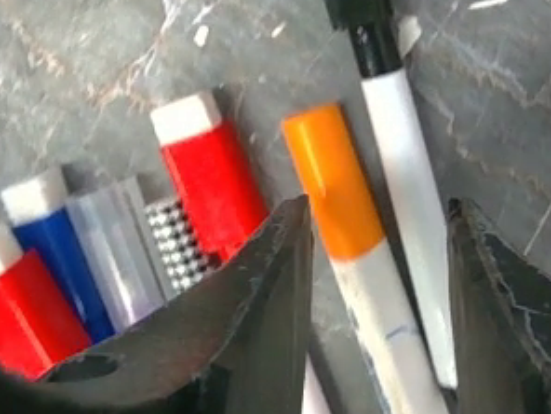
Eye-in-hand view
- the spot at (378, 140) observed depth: 162 mm.
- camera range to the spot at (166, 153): 163 mm.
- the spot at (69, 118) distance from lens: 176 mm.
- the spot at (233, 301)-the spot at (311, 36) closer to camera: The spot at (233, 301).
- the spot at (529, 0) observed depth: 152 mm.
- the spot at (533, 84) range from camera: 156 mm.
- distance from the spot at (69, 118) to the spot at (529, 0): 98 mm.
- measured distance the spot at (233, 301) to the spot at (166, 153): 71 mm.
